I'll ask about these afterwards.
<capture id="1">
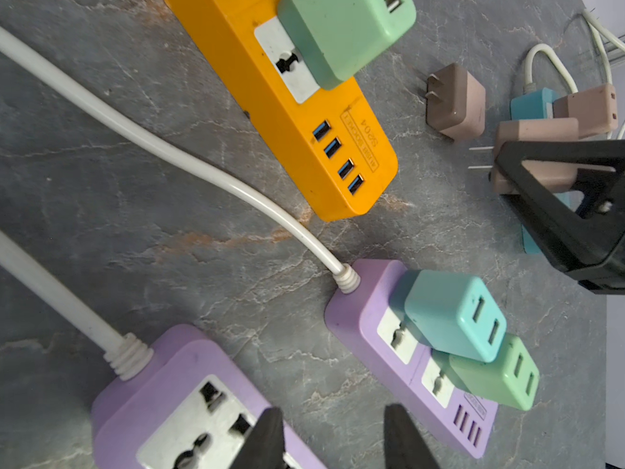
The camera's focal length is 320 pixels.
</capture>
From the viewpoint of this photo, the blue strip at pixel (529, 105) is 0.323 m away.
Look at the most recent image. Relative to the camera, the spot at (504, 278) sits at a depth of 0.312 m.
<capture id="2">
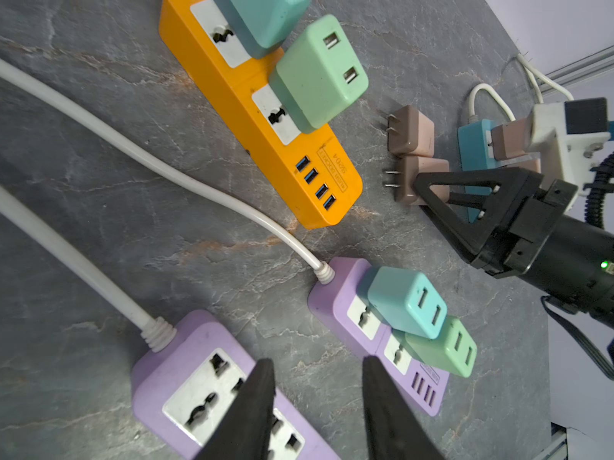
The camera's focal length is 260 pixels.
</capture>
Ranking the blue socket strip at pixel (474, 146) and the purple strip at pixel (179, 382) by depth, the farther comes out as the blue socket strip.
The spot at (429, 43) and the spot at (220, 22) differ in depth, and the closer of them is the spot at (220, 22).
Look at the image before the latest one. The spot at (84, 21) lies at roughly 0.134 m from the camera.
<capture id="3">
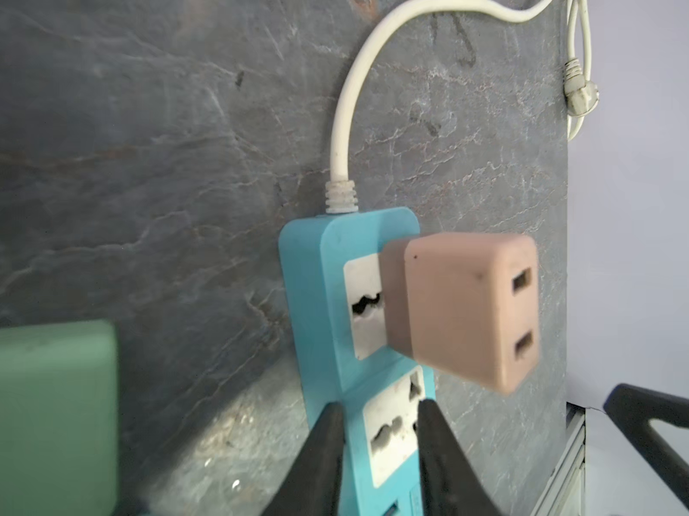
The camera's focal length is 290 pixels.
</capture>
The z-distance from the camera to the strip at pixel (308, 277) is 0.103 m.
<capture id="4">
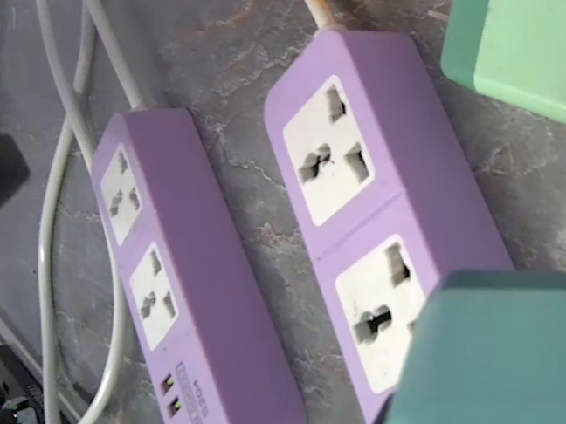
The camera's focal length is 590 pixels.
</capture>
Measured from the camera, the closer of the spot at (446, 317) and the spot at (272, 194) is the spot at (446, 317).
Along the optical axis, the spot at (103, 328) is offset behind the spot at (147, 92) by 0.081 m.
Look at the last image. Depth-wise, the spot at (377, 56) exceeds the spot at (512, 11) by 0.053 m.
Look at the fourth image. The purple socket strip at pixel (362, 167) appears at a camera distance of 0.181 m.
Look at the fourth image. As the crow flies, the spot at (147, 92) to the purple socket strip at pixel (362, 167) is 0.213 m.
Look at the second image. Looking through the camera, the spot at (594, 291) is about 0.171 m away.
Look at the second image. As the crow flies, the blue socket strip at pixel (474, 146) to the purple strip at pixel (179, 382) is 0.390 m.
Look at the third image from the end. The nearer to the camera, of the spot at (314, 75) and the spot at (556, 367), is the spot at (314, 75).
